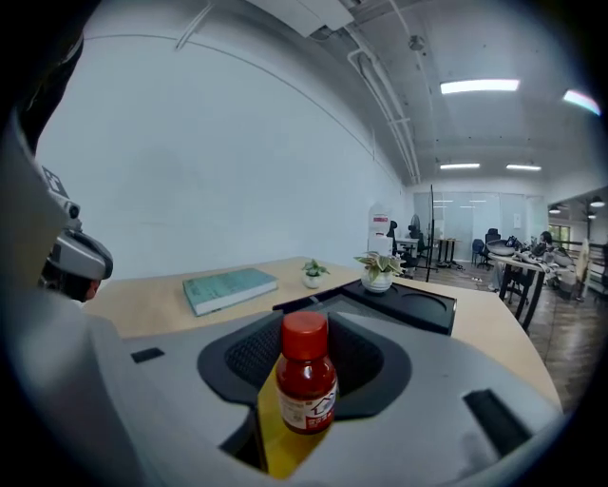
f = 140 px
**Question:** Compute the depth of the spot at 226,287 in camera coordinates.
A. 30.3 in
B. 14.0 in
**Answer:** B

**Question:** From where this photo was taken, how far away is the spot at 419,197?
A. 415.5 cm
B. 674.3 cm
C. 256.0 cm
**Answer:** A

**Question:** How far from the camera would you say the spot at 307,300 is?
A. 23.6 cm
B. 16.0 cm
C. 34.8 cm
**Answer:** A

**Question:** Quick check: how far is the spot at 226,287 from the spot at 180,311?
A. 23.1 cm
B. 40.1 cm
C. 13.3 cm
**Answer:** C

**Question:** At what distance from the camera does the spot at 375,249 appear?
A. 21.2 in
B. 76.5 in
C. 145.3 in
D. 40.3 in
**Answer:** B

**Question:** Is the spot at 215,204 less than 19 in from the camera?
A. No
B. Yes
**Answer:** A

